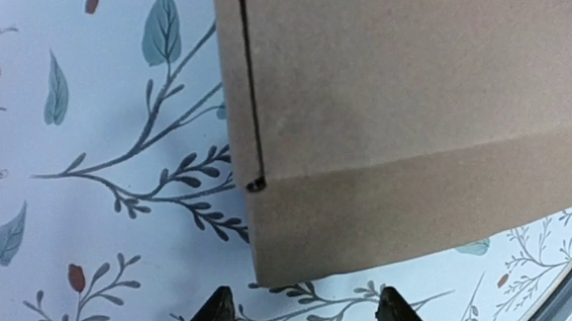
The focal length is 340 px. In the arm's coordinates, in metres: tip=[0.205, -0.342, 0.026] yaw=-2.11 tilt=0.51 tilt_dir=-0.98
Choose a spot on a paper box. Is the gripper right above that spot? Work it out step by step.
Paper box: at (417, 77)
Where the gripper would land: (295, 283)
Offset right in the picture ≈ 0.016 m
Offset up in the picture ≈ 0.063 m
Picture right, in the arm's axes = (cos(yaw), sin(yaw)) = (cos(-2.11), sin(-2.11)) = (-0.513, -0.858)
Picture up, in the arm's axes = (-sin(yaw), cos(yaw)) = (0.858, -0.513)
Move = offset right × picture right + offset up × picture up = 0.016 × (-0.513, -0.858) + 0.063 × (0.858, -0.513) = (0.046, -0.046) m
New position = tip + move = (0.205, -0.342) + (0.046, -0.046) = (0.251, -0.388) m
Distance to move = √(0.046² + (-0.046)²) = 0.065 m
Lined up (within 0.02 m)? 0.065 ≥ 0.02, so no
